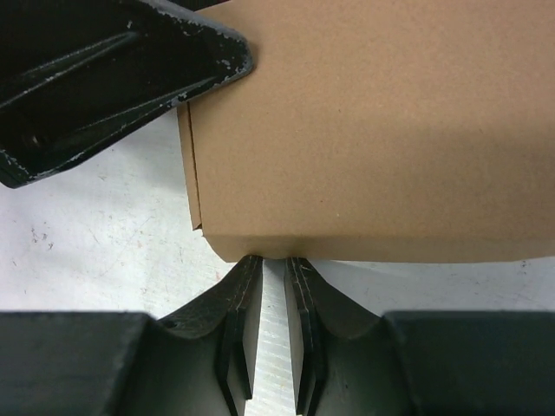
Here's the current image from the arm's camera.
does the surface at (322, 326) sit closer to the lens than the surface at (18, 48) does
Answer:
yes
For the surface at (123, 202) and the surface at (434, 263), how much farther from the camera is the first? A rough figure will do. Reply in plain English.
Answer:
In this image, the surface at (123, 202) is behind the surface at (434, 263) by roughly 62 millimeters.
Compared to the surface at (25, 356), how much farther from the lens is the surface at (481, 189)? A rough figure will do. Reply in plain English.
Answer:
Relative to the camera, the surface at (481, 189) is deeper than the surface at (25, 356) by 72 millimeters.
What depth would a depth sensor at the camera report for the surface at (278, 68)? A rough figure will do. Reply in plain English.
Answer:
The surface at (278, 68) appears at a camera distance of 114 millimeters.
